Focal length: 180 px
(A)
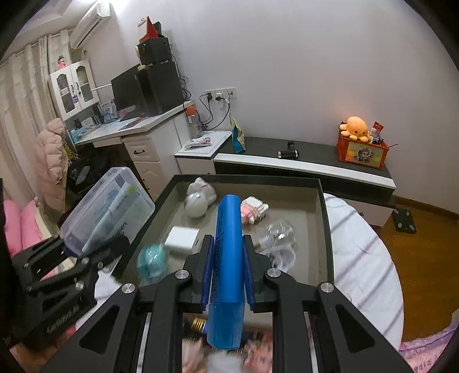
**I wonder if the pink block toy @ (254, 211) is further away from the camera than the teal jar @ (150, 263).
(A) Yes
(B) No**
A

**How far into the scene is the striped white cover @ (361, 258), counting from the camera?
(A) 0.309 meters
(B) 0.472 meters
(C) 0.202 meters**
C

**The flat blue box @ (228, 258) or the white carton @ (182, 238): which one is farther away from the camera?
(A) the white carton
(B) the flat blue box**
A

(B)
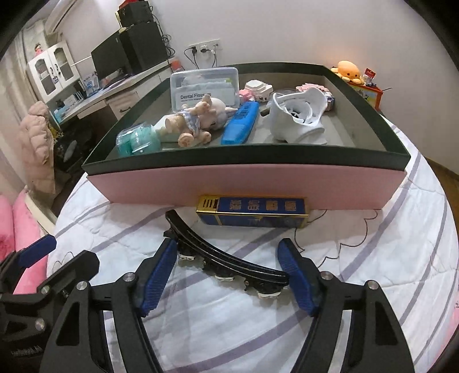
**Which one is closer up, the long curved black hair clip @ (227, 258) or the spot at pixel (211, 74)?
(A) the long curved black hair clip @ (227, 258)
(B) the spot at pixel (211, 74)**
A

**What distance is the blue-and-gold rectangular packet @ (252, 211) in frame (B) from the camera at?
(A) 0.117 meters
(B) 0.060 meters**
A

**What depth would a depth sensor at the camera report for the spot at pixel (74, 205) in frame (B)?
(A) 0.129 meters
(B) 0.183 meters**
B

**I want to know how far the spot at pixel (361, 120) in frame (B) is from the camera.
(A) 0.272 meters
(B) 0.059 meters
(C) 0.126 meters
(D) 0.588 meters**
C

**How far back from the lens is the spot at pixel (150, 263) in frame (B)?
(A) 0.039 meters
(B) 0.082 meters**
B

